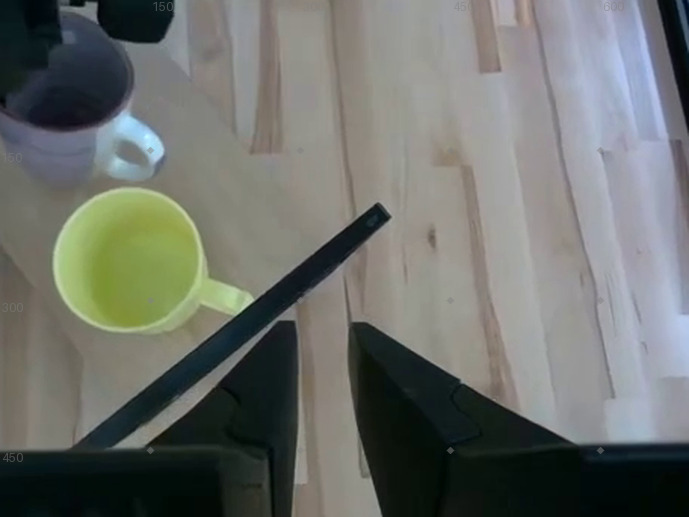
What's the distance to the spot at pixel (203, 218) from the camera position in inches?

15.0 in

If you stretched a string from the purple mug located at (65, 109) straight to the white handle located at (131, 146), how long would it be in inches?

2.8 in

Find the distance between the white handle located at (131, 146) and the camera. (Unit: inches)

12.3 in

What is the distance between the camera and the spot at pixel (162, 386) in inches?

8.9 in

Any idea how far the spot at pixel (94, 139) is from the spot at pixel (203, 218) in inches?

4.3 in

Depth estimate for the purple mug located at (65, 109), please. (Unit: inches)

13.0 in

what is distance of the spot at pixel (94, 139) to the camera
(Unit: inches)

11.3 in

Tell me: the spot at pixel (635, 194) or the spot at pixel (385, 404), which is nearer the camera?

The spot at pixel (385, 404)

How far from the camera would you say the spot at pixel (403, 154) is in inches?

18.5 in

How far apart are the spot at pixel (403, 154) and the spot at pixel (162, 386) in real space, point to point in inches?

12.7 in

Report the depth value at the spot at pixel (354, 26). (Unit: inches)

19.2 in

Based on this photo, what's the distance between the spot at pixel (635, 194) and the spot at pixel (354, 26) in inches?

12.4 in

